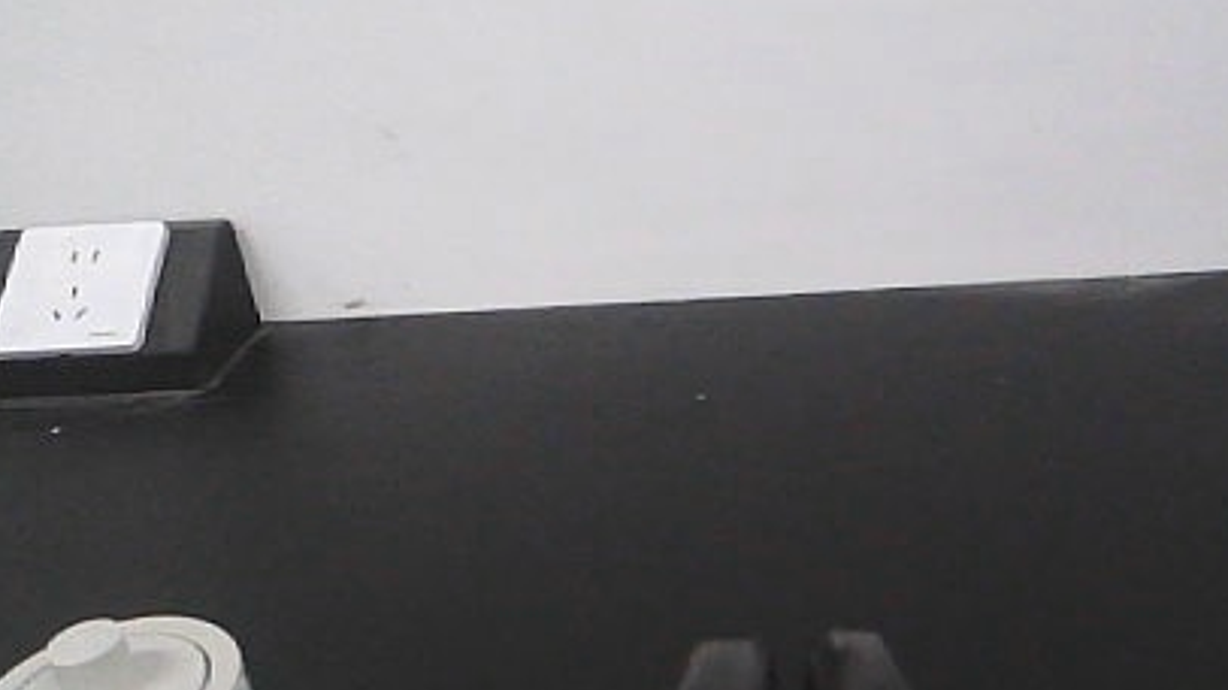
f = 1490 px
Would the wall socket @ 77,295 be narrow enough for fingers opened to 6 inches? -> yes
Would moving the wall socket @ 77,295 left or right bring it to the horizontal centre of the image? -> right
